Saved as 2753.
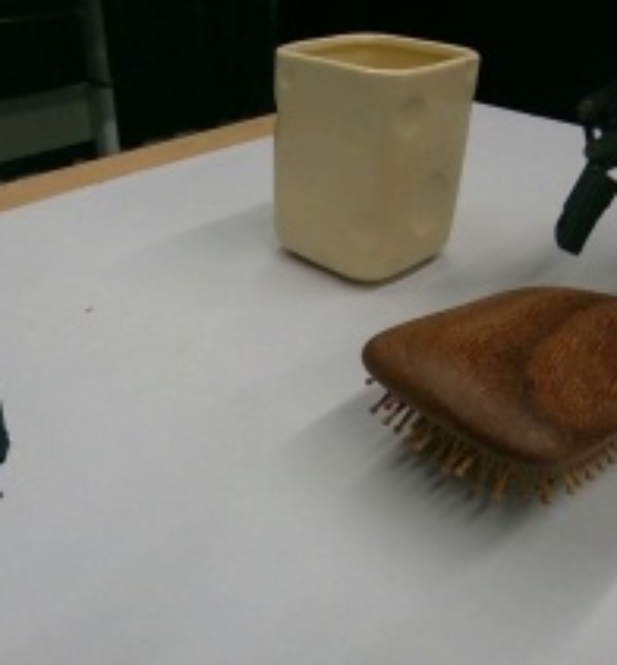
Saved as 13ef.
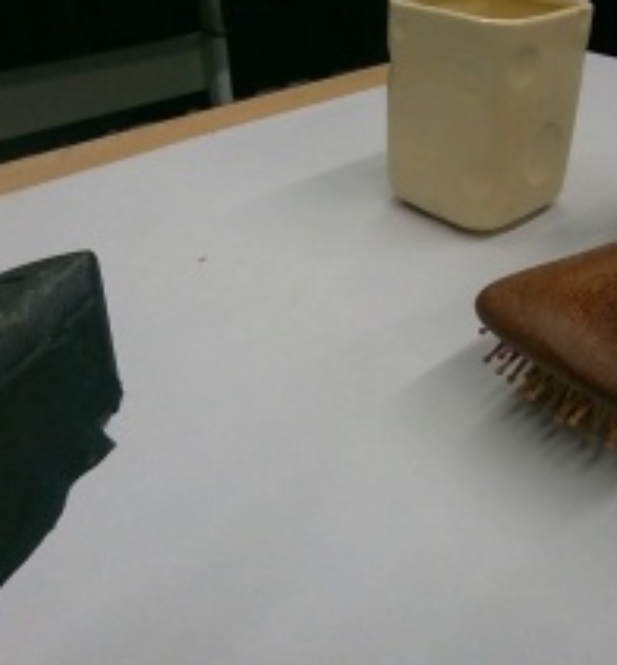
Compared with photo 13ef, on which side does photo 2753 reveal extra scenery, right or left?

right

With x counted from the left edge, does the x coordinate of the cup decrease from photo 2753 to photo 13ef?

no

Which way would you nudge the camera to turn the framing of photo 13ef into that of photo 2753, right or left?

right

